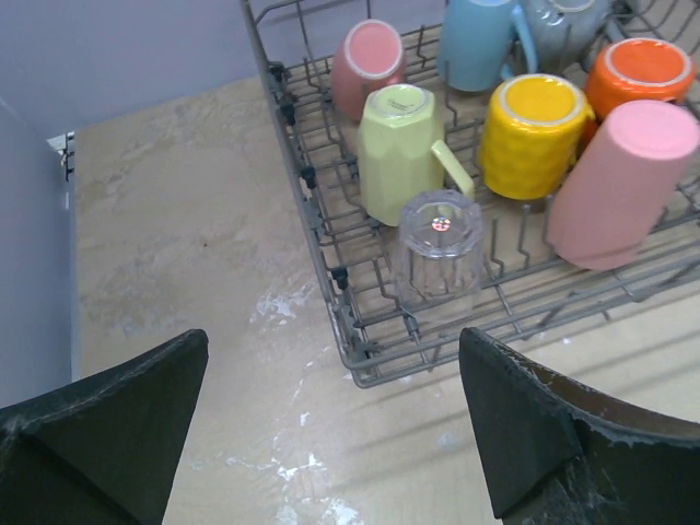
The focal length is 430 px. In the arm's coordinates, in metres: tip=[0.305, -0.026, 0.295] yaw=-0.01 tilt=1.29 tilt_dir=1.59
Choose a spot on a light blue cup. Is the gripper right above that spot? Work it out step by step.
Light blue cup: pixel (479, 27)
Spot straight below the gripper: (373, 423)
Error right in the picture ≈ 0.121 m
Error up in the picture ≈ 0.362 m
Picture right, in the arm's axes = (cos(yaw), sin(yaw)) = (cos(-0.01), sin(-0.01)) = (1.000, -0.010)
Picture up, in the arm's axes = (-sin(yaw), cos(yaw)) = (0.010, 1.000)
Move = error right * picture right + error up * picture up = 0.121 * (1.000, -0.010) + 0.362 * (0.010, 1.000) = (0.125, 0.361) m
New position = tip + move = (0.305, -0.026) + (0.125, 0.361) = (0.430, 0.335) m
Length of the move = sqrt(0.125^2 + 0.361^2) = 0.382 m
Lined up (within 0.02 m)? 0.382 >= 0.02, so no
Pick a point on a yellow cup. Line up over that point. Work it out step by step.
Yellow cup: pixel (538, 115)
Spot straight below the gripper: (373, 423)
Error right in the picture ≈ 0.155 m
Error up in the picture ≈ 0.234 m
Picture right, in the arm's axes = (cos(yaw), sin(yaw)) = (cos(-0.01), sin(-0.01)) = (1.000, -0.010)
Picture up, in the arm's axes = (-sin(yaw), cos(yaw)) = (0.010, 1.000)
Move = error right * picture right + error up * picture up = 0.155 * (1.000, -0.010) + 0.234 * (0.010, 1.000) = (0.157, 0.232) m
New position = tip + move = (0.305, -0.026) + (0.157, 0.232) = (0.462, 0.206) m
Length of the move = sqrt(0.157^2 + 0.232^2) = 0.280 m
Lined up to begin with (within 0.02 m)? 0.280 >= 0.02, so no
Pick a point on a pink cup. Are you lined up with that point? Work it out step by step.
Pink cup: pixel (614, 197)
Spot straight below the gripper: (373, 423)
Error right in the picture ≈ 0.195 m
Error up in the picture ≈ 0.147 m
Picture right, in the arm's axes = (cos(yaw), sin(yaw)) = (cos(-0.01), sin(-0.01)) = (1.000, -0.010)
Picture up, in the arm's axes = (-sin(yaw), cos(yaw)) = (0.010, 1.000)
Move = error right * picture right + error up * picture up = 0.195 * (1.000, -0.010) + 0.147 * (0.010, 1.000) = (0.196, 0.145) m
New position = tip + move = (0.305, -0.026) + (0.196, 0.145) = (0.501, 0.119) m
Length of the move = sqrt(0.196^2 + 0.145^2) = 0.244 m
Lined up (within 0.02 m)? 0.244 >= 0.02, so no
